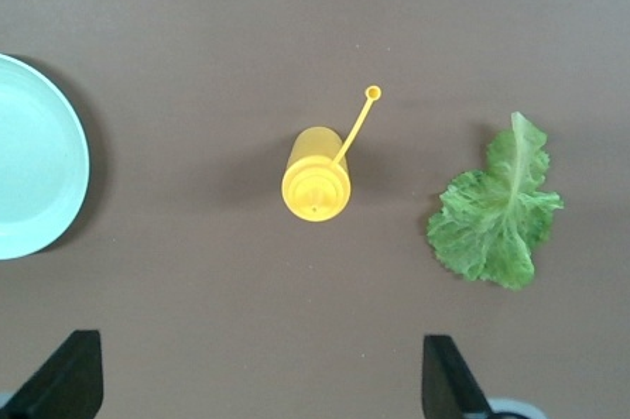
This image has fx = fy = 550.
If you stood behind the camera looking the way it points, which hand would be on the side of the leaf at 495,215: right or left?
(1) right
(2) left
(1)
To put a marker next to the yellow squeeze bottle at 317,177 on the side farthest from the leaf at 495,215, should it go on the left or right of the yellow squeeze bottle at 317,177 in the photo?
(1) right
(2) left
(2)
